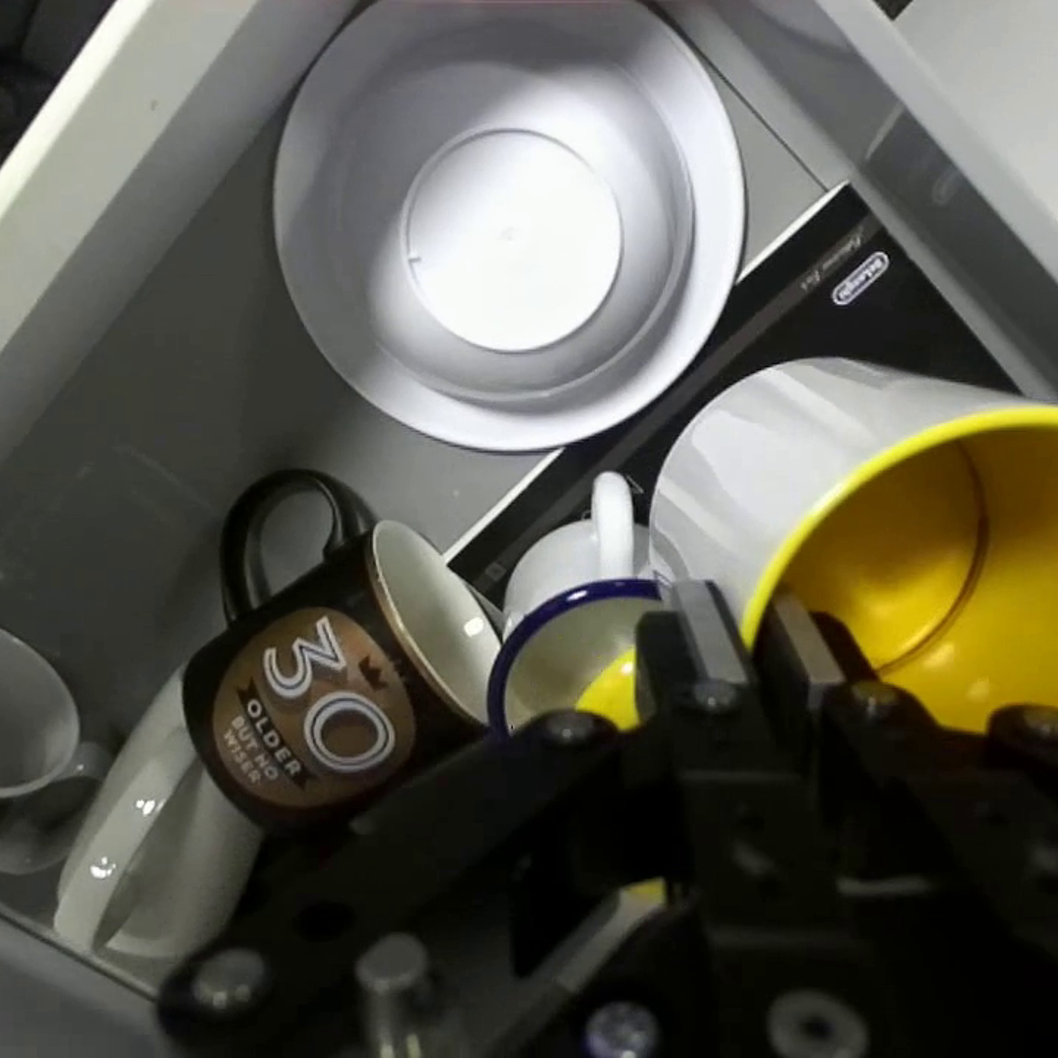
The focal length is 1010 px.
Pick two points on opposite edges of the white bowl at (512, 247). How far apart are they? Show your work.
Physical size ≈ 16.5 cm
Opposite edges: (276, 224), (741, 224)
Size in pixels = 741 - 276 = 465 px
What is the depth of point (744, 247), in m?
0.369
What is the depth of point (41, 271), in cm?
24.0
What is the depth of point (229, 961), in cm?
8.5
